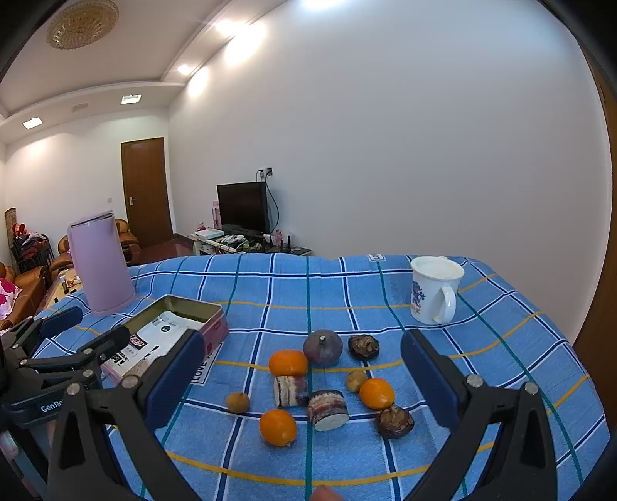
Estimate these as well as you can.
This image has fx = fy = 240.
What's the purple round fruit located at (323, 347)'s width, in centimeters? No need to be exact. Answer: 5 centimeters
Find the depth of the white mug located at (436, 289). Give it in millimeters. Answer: 329 millimeters
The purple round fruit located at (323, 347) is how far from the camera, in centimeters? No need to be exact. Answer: 28 centimeters
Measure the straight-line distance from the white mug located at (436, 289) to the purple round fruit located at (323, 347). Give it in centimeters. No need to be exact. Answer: 20 centimeters
